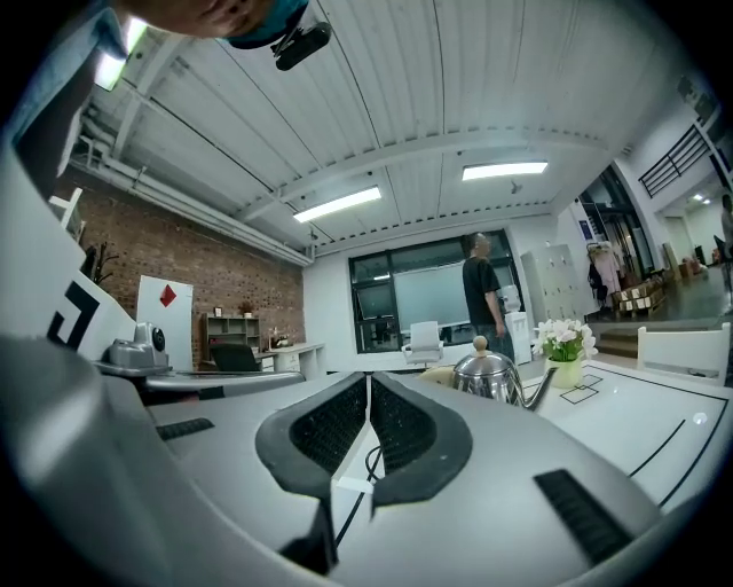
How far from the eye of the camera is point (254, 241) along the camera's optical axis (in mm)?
2518

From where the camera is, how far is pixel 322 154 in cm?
165.3

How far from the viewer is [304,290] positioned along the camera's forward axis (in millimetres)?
3963

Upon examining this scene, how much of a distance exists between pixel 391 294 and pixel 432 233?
5.093 ft

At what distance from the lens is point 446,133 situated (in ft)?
4.69

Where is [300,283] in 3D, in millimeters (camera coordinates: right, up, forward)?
(-1576, 72, 3895)

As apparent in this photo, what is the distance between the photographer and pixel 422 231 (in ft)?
10.85

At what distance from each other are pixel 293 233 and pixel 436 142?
2.87 m

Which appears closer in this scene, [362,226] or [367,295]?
[362,226]

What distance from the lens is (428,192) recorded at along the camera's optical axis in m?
2.46

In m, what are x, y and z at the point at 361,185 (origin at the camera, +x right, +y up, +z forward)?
(-0.094, 1.424, 2.226)

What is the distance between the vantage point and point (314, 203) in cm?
247.5

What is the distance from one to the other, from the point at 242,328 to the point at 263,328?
1.480 feet

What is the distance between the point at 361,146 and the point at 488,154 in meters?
1.66

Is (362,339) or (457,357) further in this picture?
(362,339)

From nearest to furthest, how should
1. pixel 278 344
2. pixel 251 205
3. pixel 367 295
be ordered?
pixel 251 205
pixel 278 344
pixel 367 295

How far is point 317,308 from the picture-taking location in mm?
3797

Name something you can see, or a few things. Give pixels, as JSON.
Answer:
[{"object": "flowers", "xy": [567, 341]}]
